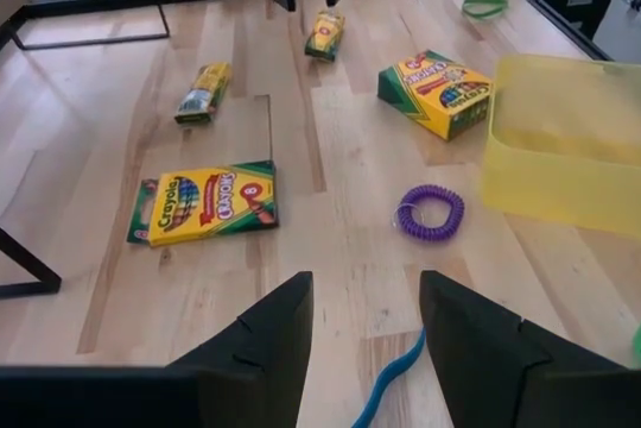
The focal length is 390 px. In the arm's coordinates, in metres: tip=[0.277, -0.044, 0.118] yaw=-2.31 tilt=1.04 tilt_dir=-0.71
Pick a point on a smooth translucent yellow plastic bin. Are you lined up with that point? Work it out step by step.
Smooth translucent yellow plastic bin: at (566, 99)
Where the gripper would land if lowered straight down: (366, 406)
Offset right in the image: about 0.186 m
Offset up in the image: about 0.238 m
Image right, in the arm's axes = (cos(yaw), sin(yaw)) = (cos(-2.31), sin(-2.31)) = (-0.674, -0.739)
Image up, in the arm's axes = (-sin(yaw), cos(yaw)) = (0.739, -0.674)
Move = offset right * image right + offset up * image up = 0.186 * (-0.674, -0.739) + 0.238 * (0.739, -0.674) = (0.051, -0.298) m
Target = tip + move = (0.277, -0.044) + (0.051, -0.298) = (0.328, -0.342) m
Distance to move = sqrt(0.051^2 + (-0.298)^2) = 0.302 m
Lined up (within 0.02 m)? 0.302 >= 0.02, so no
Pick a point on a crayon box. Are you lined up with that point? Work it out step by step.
Crayon box: at (430, 87)
Where the gripper would land if lowered straight down: (366, 406)
Offset right in the image: about 0.073 m
Offset up in the image: about 0.272 m
Image right, in the arm's axes = (cos(yaw), sin(yaw)) = (cos(-2.31), sin(-2.31)) = (-0.674, -0.739)
Image up, in the arm's axes = (-sin(yaw), cos(yaw)) = (0.739, -0.674)
Move = offset right * image right + offset up * image up = 0.073 * (-0.674, -0.739) + 0.272 * (0.739, -0.674) = (0.152, -0.237) m
Target = tip + move = (0.277, -0.044) + (0.152, -0.237) = (0.429, -0.281) m
Distance to move = sqrt(0.152^2 + (-0.237)^2) = 0.282 m
Lined up (within 0.02 m)? 0.282 >= 0.02, so no
